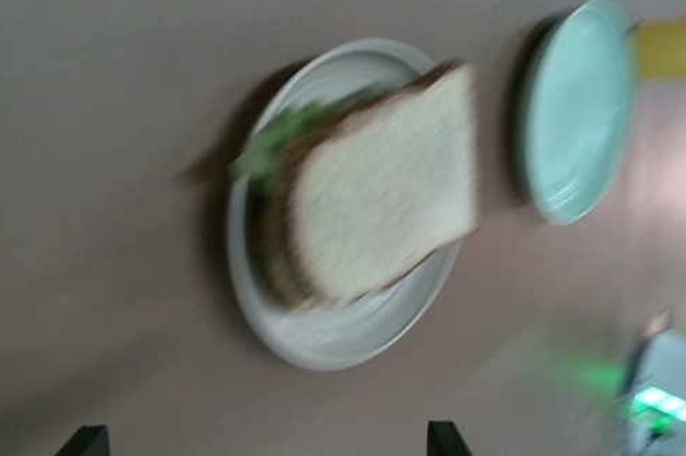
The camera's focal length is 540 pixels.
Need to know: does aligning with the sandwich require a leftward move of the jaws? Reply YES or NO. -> NO
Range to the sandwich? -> around 291 mm
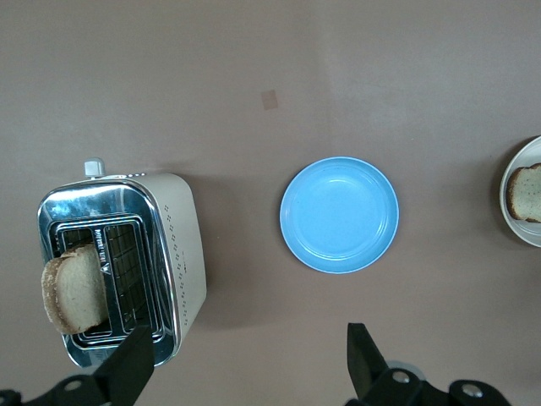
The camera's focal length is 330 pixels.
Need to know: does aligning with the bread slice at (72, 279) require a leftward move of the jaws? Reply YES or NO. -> YES
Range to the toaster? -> around 388 mm
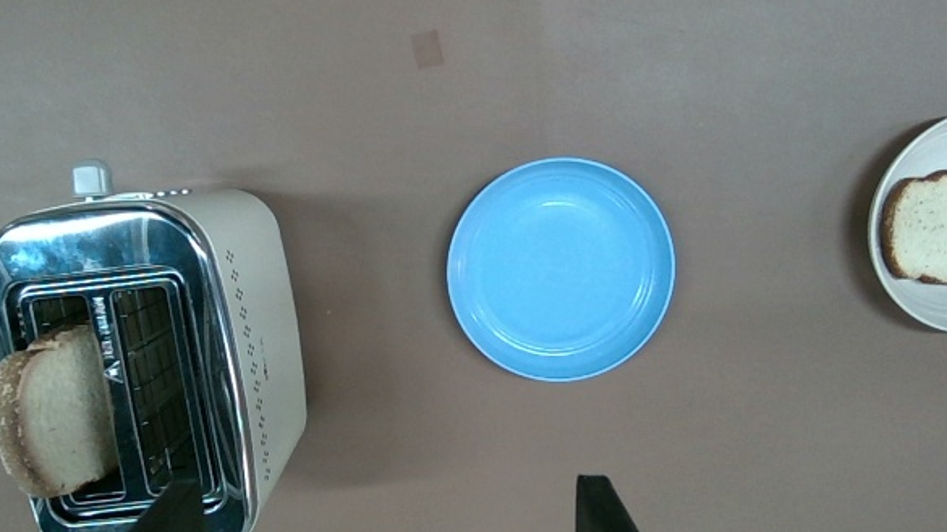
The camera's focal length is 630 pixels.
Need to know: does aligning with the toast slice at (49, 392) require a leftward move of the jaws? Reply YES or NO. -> YES
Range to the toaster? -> around 389 mm
